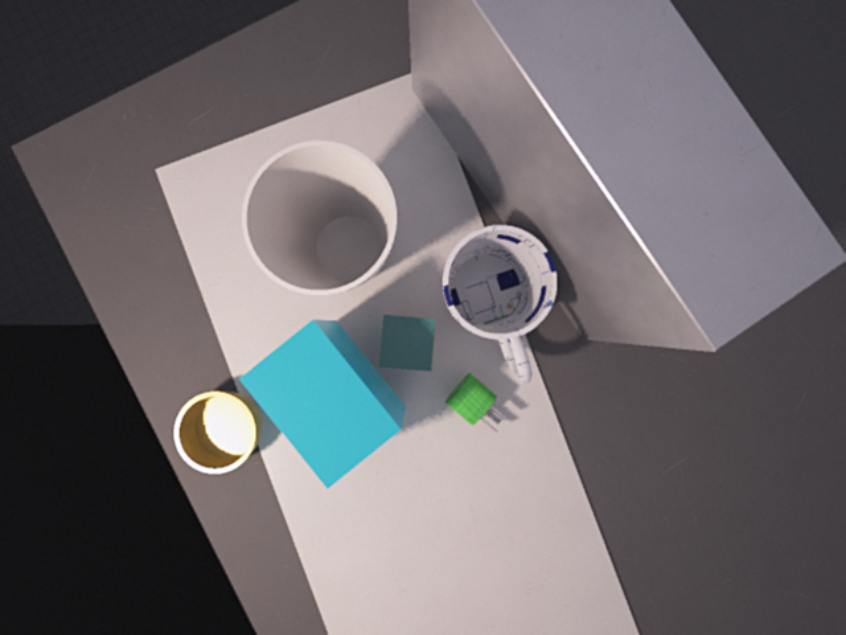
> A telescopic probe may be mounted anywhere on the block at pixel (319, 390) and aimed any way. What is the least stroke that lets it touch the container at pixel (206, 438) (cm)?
3.2
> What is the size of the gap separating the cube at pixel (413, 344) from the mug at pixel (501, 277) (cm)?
1.3
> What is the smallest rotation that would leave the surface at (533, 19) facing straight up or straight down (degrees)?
0
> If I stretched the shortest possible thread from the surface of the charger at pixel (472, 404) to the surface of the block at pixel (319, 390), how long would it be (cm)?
3.3
